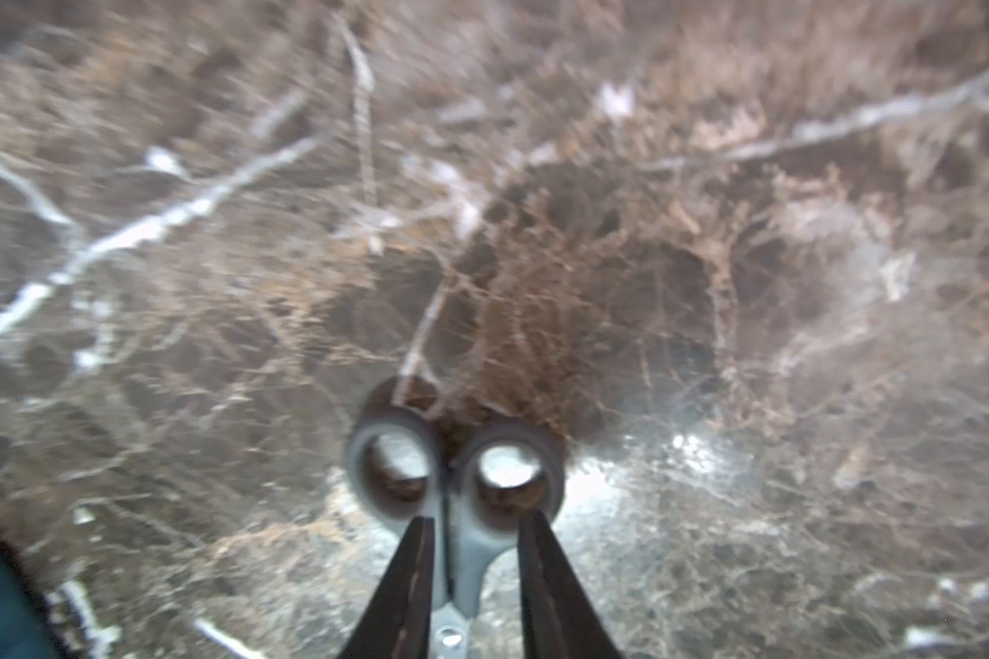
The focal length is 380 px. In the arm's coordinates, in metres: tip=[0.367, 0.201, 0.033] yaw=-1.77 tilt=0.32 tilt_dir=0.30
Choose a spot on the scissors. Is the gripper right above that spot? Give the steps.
Scissors: pixel (475, 529)
Spot straight below the gripper: (477, 507)
Gap right in the picture ~ -0.001 m
Gap up in the picture ~ -0.006 m
Picture right, in the arm's axes = (cos(yaw), sin(yaw)) = (cos(-1.77), sin(-1.77)) = (-0.198, -0.980)
Picture up, in the arm's axes = (-sin(yaw), cos(yaw)) = (0.980, -0.198)
Move = gap right * picture right + gap up * picture up = -0.001 * (-0.198, -0.980) + (-0.006) * (0.980, -0.198) = (-0.006, 0.002) m
Target = tip + move = (0.367, 0.201) + (-0.006, 0.002) = (0.361, 0.203) m
Distance to move = sqrt((-0.006)**2 + 0.002**2) = 0.006 m
Lined up (within 0.02 m)? 0.006 < 0.02, so yes
